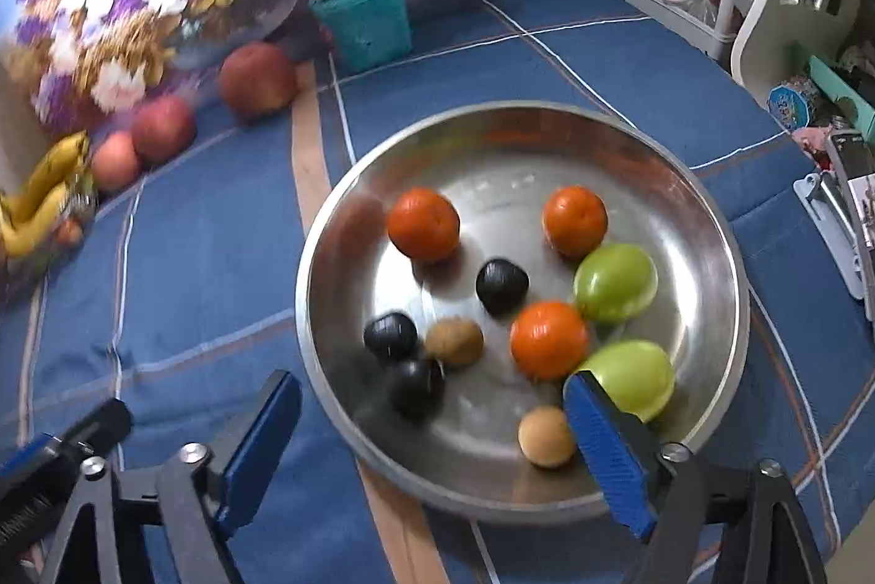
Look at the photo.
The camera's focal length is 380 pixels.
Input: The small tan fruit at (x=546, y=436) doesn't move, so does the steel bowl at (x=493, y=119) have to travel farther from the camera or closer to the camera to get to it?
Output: closer
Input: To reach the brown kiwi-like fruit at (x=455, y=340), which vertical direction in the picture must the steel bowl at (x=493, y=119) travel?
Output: down
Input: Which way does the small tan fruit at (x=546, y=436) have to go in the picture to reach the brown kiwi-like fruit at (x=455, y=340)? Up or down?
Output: up
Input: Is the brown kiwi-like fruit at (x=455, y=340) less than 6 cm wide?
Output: yes
